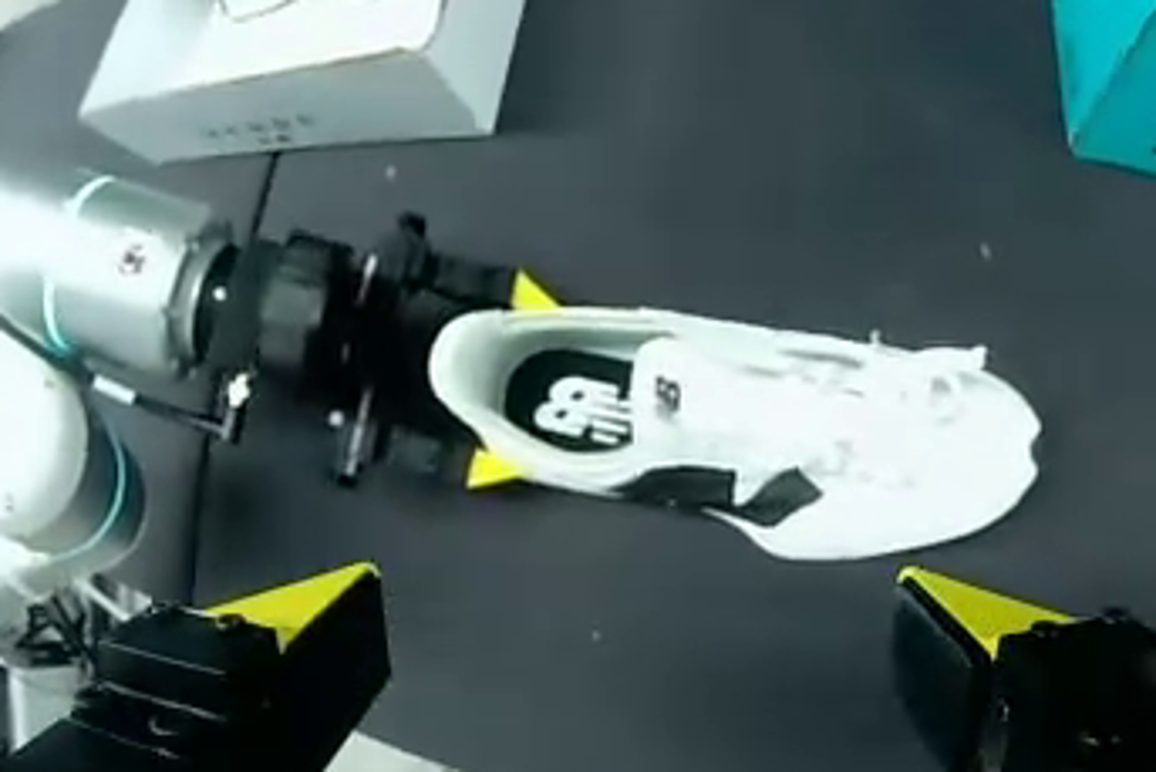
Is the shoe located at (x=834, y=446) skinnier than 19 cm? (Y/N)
Y
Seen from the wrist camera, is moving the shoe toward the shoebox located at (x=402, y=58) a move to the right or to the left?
left
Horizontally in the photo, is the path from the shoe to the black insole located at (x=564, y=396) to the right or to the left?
left
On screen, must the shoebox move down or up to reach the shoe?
down
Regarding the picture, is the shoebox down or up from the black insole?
up
